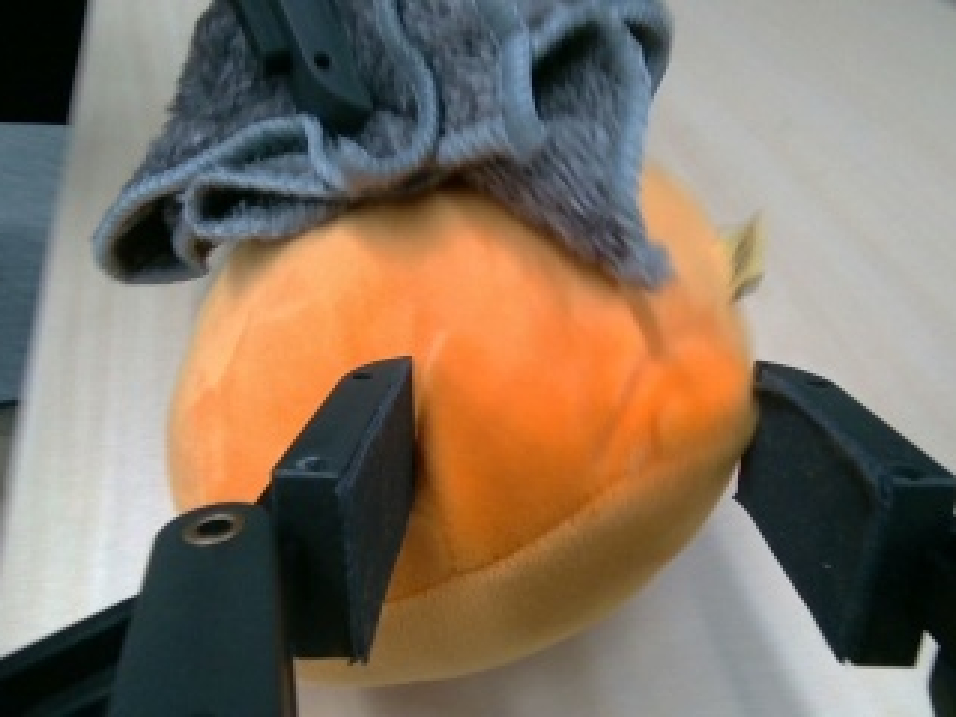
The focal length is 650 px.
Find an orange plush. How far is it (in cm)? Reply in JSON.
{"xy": [584, 410], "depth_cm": 8.9}
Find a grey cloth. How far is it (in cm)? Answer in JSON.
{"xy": [509, 82], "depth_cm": 8.9}
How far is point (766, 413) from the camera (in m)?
0.095
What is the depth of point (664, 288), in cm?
9.5
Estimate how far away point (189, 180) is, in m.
0.124
